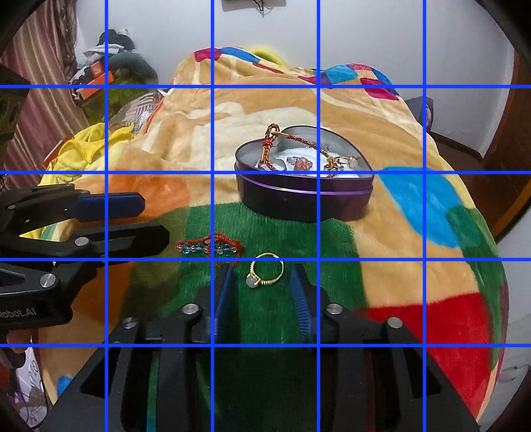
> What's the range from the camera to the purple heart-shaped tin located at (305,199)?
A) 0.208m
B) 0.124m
B
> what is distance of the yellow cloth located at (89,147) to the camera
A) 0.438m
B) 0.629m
A
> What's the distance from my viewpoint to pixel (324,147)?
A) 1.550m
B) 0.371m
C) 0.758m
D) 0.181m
D
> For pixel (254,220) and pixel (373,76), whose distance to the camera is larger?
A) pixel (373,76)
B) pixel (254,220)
A
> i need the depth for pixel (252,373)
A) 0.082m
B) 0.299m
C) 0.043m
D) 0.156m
A
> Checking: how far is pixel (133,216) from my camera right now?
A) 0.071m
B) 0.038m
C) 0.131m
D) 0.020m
C
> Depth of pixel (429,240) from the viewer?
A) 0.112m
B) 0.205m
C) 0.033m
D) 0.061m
A
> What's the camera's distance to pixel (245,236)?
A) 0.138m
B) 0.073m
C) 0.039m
A
